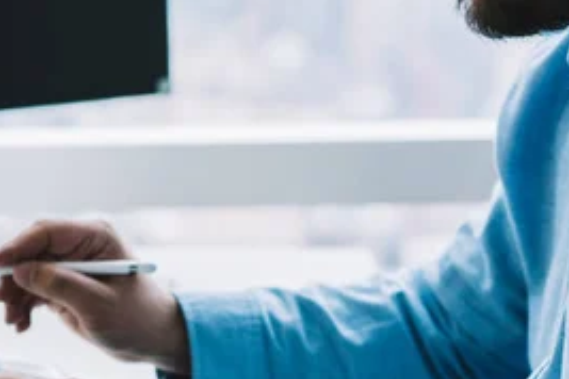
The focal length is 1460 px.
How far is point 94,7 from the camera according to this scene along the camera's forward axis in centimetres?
150

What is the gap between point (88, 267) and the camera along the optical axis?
1.27 metres

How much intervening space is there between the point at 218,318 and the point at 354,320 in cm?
13

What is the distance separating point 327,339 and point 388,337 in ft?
0.19

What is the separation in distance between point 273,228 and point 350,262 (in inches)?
17.4

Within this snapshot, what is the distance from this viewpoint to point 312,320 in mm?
1300

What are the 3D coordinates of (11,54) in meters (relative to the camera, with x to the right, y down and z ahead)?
(-0.27, -0.14, 1.45)

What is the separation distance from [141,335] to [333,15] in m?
0.97

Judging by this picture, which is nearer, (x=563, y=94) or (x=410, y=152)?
(x=563, y=94)

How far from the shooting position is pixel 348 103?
2.12 meters

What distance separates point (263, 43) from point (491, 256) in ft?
2.89

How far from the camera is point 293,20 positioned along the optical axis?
2126 mm

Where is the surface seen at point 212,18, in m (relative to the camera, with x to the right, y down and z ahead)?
(-0.10, -0.25, 2.11)

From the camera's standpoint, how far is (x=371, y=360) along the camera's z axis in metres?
1.27

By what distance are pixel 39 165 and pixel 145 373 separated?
23.4 inches

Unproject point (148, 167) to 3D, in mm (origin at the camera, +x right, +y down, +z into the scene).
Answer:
(-178, -29, 1906)

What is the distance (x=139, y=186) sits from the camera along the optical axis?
1913 millimetres

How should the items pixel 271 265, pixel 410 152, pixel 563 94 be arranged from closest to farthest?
pixel 563 94 → pixel 271 265 → pixel 410 152

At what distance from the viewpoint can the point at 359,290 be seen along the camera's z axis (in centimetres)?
136

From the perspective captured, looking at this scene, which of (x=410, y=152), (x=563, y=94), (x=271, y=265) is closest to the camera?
(x=563, y=94)

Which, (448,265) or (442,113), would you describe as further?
(442,113)

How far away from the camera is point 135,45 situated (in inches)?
60.8
